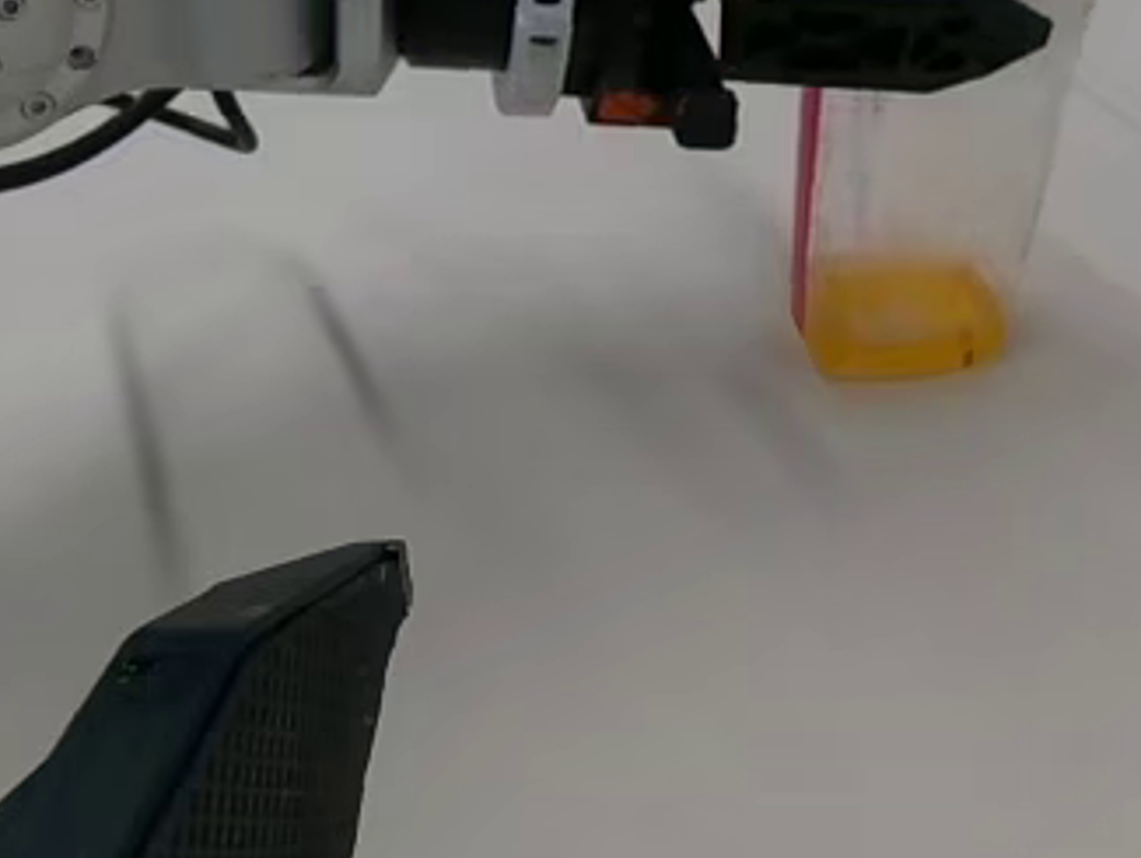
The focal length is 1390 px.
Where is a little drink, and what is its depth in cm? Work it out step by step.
Pixel: (894, 316)
Endpoints: (806, 318), (1006, 318)
Apparent size = 1006 - 806 = 200 px
Physical size ≈ 5.2 cm
Depth = focal length * physical size / apparent size = 1390 * 5.2 / 200 = 36.1 cm
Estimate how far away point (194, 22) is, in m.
0.266
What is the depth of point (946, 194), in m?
0.330
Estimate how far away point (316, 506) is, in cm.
32.0
